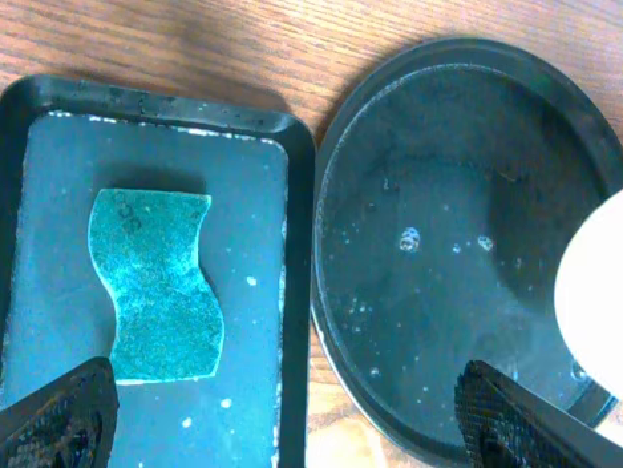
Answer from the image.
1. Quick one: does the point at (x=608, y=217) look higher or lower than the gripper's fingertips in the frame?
higher
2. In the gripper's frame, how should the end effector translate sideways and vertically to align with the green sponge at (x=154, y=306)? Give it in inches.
left by 3.2, then down by 3.4
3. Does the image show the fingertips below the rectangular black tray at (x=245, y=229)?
yes
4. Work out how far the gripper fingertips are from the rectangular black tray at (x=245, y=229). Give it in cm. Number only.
21.7
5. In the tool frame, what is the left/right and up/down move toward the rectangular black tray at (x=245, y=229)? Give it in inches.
left by 1.2, then down by 2.5
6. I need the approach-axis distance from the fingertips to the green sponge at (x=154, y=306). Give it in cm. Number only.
14.5
